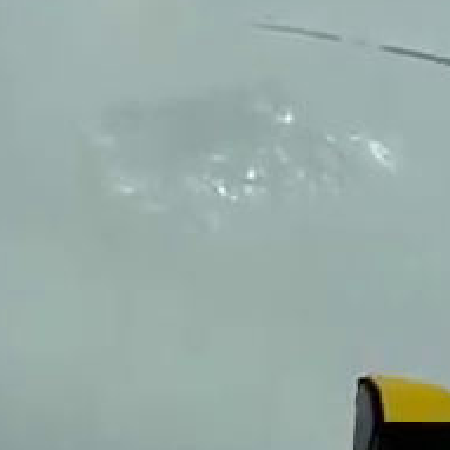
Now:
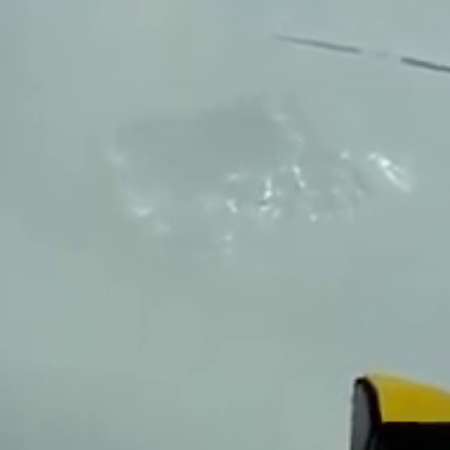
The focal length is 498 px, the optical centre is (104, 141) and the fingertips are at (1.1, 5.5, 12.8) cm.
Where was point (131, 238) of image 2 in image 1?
[116, 225]
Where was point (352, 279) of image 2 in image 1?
[340, 263]
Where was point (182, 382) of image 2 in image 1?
[173, 367]
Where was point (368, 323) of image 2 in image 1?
[356, 310]
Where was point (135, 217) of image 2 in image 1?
[121, 198]
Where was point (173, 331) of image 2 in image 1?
[162, 314]
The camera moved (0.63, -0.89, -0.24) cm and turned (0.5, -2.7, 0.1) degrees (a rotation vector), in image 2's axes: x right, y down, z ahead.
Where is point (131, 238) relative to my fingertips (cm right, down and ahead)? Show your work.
In image 1: (116, 225)
Lens distortion: too large to triangulate
Estimated depth ≈ 31.5 cm
Right of the camera = (x - centre x) * depth / focal length = (131 - 104) * 31.5 / 498 = 1.7 cm
Down from the camera = (y - centre y) * depth / focal length = (238 - 141) * 31.5 / 498 = 6.1 cm
Offset = (right, down, depth) - fingertips = (1.7, 6.1, 31.5) - (1.1, 5.5, 12.8) = (0.6, 0.6, 18.7) cm
Is that point where the fingertips would close? no
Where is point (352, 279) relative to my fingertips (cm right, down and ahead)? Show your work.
In image 1: (340, 263)
Lens distortion: too large to triangulate
Estimated depth ≈ 25.5 cm
Right of the camera ≈ 14.4 cm
Down from the camera ≈ 8.0 cm
Offset = (right, down, depth) - fingertips = (14.4, 8.0, 25.5) - (1.1, 5.5, 12.8) = (13.3, 2.5, 12.7) cm
Is that point where the fingertips would close? no
